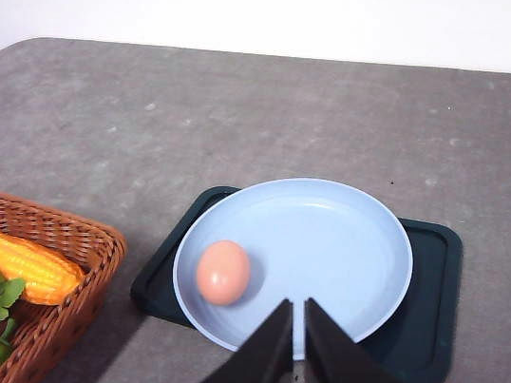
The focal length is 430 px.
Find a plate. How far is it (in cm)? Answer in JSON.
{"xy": [319, 239], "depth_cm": 39.8}
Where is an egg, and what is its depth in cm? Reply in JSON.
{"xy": [224, 266], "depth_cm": 33.6}
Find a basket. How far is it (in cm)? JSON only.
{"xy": [48, 330], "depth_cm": 28.8}
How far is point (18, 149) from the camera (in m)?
0.564
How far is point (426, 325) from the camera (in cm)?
33.3
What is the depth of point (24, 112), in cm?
63.7
